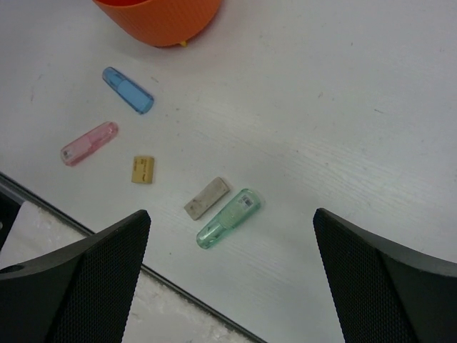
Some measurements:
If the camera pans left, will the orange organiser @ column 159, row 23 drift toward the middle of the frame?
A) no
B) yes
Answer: B
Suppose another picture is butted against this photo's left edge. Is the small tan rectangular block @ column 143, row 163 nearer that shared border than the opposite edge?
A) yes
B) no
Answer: A
